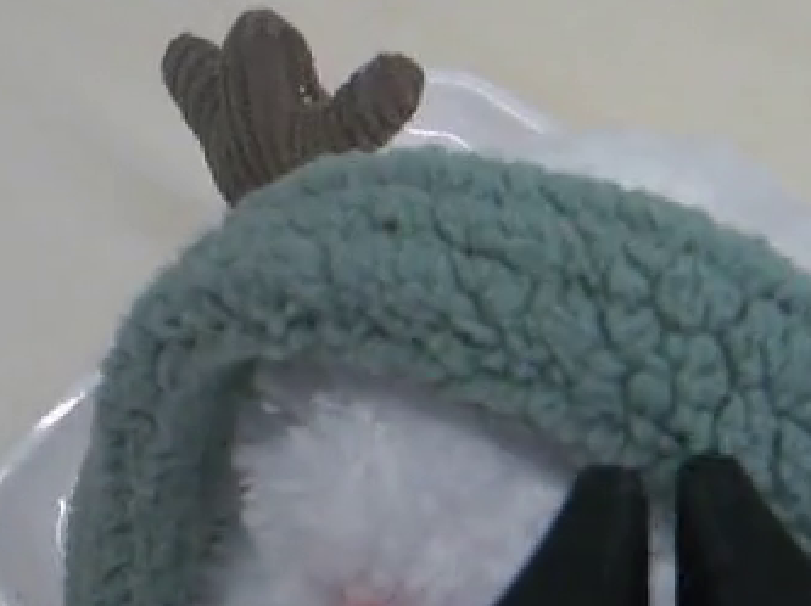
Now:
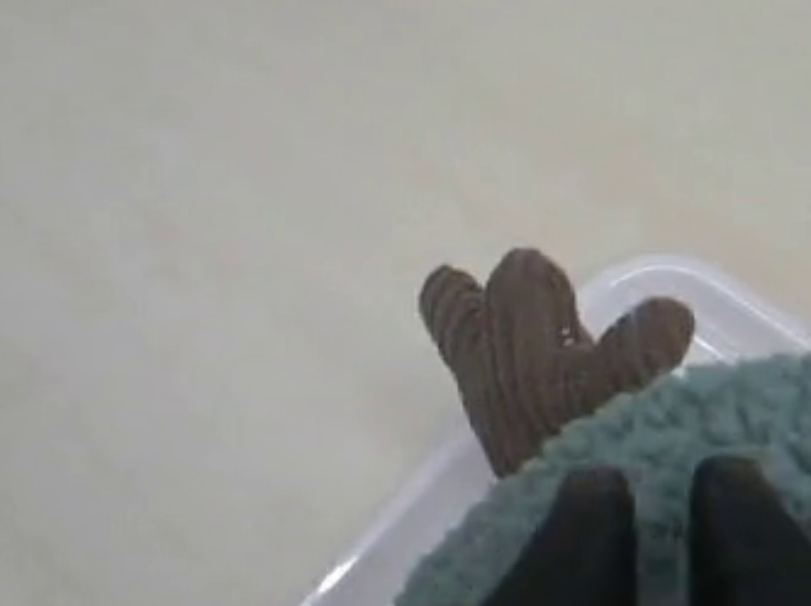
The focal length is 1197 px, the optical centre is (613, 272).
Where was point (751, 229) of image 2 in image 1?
[523, 49]
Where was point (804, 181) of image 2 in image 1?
[576, 6]
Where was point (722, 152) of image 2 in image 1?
out of view
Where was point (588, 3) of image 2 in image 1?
out of view
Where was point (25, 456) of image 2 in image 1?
out of view
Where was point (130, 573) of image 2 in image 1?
out of view
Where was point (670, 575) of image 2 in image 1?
moved
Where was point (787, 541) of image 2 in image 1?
on the gripper
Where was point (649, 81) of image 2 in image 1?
out of view
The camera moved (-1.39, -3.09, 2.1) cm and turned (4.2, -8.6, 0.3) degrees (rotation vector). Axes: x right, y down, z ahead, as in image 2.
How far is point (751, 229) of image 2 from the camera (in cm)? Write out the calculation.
Match in image 1: (523, 49)
Lens distortion: small
Corrected for the turn = (523, 49) rotated by (-4.2, 8.6, -0.3) degrees = (702, 139)
Shift in y = 139 - 229 = -90 px
Pixels from centre = 139 - 272 = -133 px
Depth = (focal length × move down - pixels from centre × move ahead) / shift = (1197 × (-3.09) - (-133) × 2.1) / (-90) = (-3698.73 - (-279.3)) / (-90) = -3419.43 / (-90) = 38.0 cm
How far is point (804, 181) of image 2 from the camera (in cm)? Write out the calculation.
Match in image 1: (576, 6)
Lens distortion: small
Corrected for the turn = (576, 6) rotated by (-4.2, 8.6, -0.3) degrees = (755, 95)
Shift in y = 95 - 181 = -86 px
Pixels from centre = 95 - 272 = -177 px
Depth = (focal length × move down - pixels from centre × move ahead) / shift = (1197 × (-3.09) - (-177) × 2.1) / (-86) = (-3698.73 - (-371.7)) / (-86) = -3327.03 / (-86) = 38.7 cm
